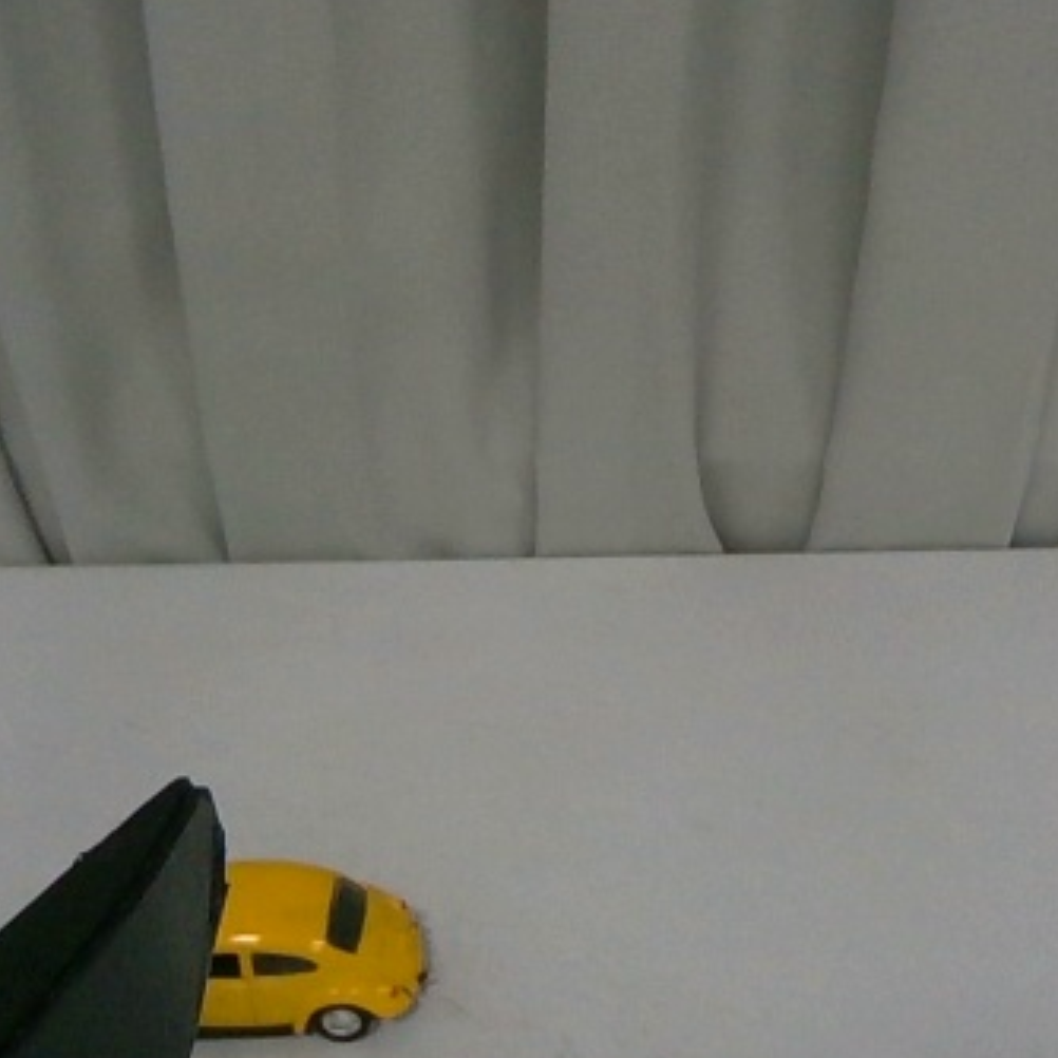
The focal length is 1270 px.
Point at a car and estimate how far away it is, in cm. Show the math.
Location: (321, 958)
Edges: (313, 1030), (321, 868)
Size in the image = sqrt((321 - 313)^2 + (1030 - 868)^2) = 162 px
Real size ≈ 4.5 cm
Depth = focal length * real size / size in the image = 1270 * 4.5 / 162 = 35.3 cm
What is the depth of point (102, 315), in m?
0.518
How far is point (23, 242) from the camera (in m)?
0.486
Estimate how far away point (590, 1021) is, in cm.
37.4
